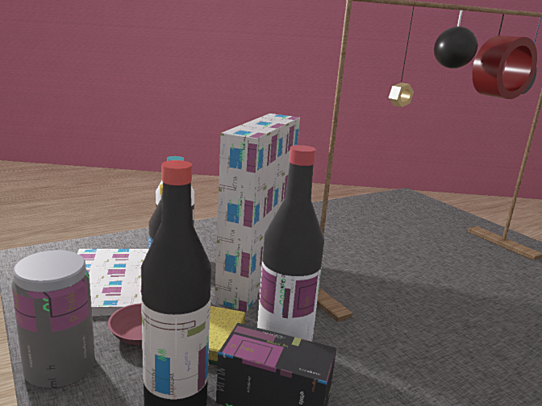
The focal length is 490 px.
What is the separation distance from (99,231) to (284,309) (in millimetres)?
2224

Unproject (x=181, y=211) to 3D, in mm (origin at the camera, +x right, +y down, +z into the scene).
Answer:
(-91, 9, 484)

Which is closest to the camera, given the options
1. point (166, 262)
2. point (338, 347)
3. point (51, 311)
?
point (166, 262)

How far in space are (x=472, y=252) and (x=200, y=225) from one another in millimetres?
592

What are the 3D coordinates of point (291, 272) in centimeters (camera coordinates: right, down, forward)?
(2.5, 8.5, 59.5)

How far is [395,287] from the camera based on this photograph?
0.90 meters

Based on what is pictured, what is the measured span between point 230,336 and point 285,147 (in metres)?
0.34

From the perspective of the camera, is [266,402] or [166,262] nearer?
[166,262]

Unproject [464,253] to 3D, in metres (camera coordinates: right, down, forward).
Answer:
(0.411, 0.107, 1.063)

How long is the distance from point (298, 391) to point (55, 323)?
291mm

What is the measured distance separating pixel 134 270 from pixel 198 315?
14.63 inches

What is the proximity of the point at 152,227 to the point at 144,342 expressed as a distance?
0.24 m

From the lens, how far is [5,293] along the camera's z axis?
0.77 m

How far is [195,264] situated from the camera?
0.50 m

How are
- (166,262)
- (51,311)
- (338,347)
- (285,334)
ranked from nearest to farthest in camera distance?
(166,262), (51,311), (285,334), (338,347)

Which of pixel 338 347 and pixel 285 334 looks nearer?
pixel 285 334

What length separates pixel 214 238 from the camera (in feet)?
3.40

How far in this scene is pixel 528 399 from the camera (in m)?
0.65

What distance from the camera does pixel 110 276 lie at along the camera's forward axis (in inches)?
32.23

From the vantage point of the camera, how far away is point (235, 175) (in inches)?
28.05

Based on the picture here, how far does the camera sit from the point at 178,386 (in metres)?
0.53

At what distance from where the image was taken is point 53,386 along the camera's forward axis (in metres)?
0.58

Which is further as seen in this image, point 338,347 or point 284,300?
point 338,347
